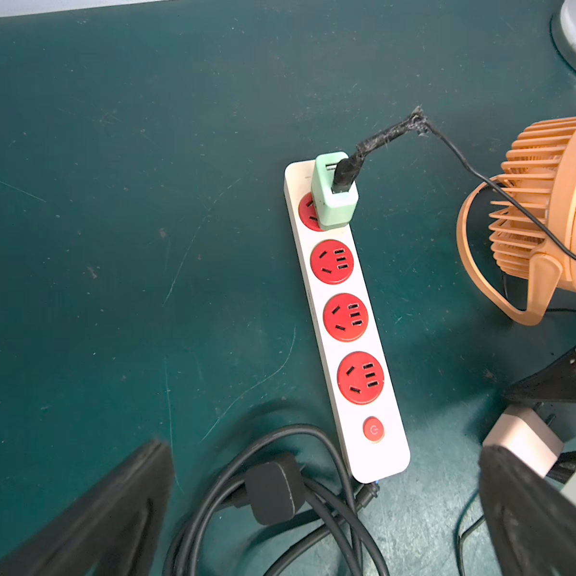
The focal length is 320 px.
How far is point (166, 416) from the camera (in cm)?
24.7
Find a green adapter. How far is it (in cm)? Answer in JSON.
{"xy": [335, 205], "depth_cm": 23.1}
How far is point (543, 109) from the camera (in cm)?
37.4
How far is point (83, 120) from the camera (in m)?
0.30
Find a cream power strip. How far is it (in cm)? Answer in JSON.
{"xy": [367, 416], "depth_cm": 23.6}
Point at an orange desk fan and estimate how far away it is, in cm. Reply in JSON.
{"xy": [575, 166], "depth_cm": 21.0}
